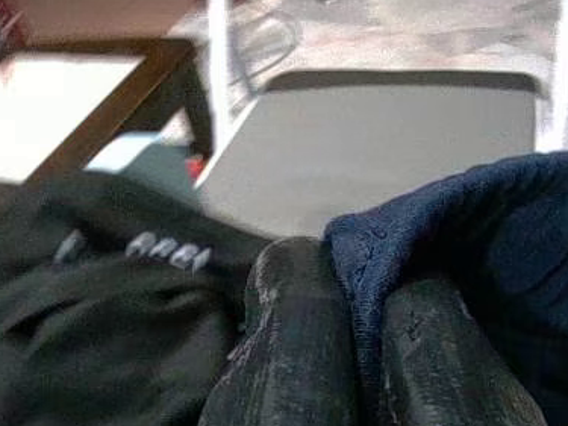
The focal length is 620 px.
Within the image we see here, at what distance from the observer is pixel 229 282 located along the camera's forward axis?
0.988ft

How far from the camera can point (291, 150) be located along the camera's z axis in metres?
0.746

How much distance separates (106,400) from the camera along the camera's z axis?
0.688 feet

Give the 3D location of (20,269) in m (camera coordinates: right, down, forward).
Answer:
(-0.125, 0.027, 0.296)

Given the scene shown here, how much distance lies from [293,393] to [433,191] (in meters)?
0.039

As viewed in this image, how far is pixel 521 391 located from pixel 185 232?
29.0 cm

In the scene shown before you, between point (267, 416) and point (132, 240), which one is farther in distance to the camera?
point (132, 240)

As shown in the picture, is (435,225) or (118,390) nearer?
(435,225)

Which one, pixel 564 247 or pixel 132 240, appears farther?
pixel 132 240

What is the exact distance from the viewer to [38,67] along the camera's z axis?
100.0 centimetres

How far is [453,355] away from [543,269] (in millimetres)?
52

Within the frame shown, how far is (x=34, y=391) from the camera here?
0.210 m

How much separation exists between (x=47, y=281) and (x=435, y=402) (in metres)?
0.227

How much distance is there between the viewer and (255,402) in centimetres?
6.2

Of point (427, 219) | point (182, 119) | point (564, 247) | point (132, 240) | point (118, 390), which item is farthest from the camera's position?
point (182, 119)

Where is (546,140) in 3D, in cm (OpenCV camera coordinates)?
(30.1, -8.3, 69.7)

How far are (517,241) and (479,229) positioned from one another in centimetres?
1.1

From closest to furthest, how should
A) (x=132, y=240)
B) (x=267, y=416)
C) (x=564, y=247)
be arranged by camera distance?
(x=267, y=416), (x=564, y=247), (x=132, y=240)

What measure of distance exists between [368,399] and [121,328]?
180 millimetres

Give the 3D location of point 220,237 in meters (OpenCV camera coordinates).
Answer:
(-0.035, 0.014, 0.343)

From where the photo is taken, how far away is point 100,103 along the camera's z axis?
86.8cm

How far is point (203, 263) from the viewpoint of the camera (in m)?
0.318

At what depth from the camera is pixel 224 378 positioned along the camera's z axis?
72mm
